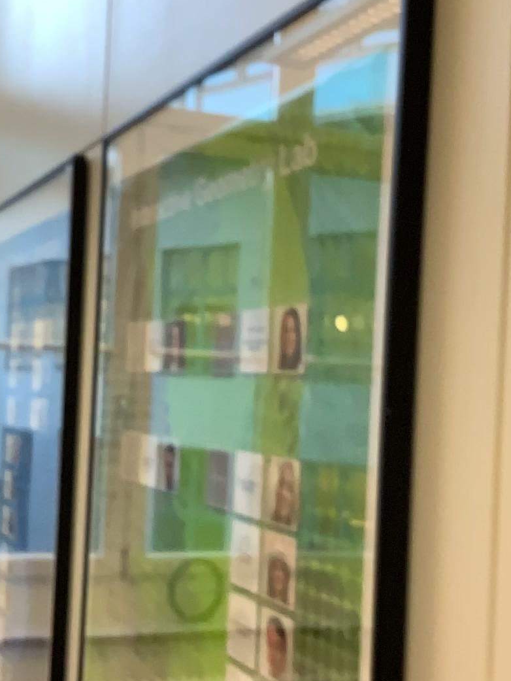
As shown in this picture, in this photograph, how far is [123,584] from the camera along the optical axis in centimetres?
160

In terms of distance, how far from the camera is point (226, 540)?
1.28 m

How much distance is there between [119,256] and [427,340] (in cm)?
83

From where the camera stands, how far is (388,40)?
103 centimetres

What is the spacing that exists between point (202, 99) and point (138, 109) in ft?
1.02

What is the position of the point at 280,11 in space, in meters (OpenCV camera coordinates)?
(0.03, -0.39, 1.26)

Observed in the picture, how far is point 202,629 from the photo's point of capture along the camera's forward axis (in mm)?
1319

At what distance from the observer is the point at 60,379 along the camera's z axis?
1.95 metres

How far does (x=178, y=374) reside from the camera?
1443 millimetres

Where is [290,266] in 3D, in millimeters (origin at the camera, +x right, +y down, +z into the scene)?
(38, -82, 1189)

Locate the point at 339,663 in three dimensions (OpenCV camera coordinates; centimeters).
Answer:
(8, 32, 105)

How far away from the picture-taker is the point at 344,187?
3.54ft

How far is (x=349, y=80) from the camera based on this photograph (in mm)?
1081

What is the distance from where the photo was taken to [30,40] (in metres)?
2.35
